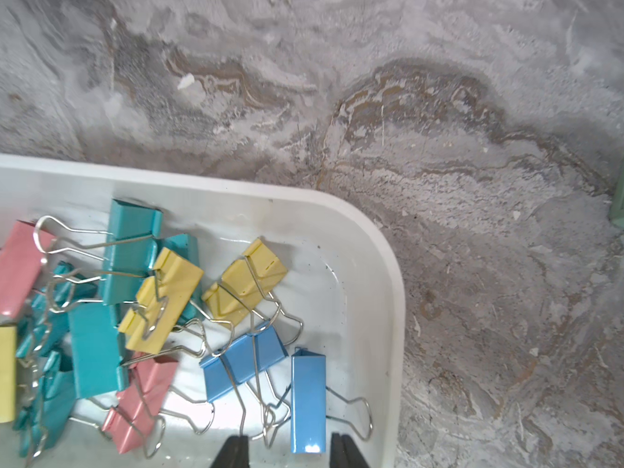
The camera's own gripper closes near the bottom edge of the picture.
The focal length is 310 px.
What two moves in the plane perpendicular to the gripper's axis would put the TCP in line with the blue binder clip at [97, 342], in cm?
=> Left by 11.4 cm, down by 2.6 cm
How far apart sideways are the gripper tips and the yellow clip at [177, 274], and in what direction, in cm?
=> Left by 6.4 cm
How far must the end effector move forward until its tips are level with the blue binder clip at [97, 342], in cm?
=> 8.1 cm
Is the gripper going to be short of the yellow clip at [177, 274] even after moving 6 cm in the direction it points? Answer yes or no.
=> Yes
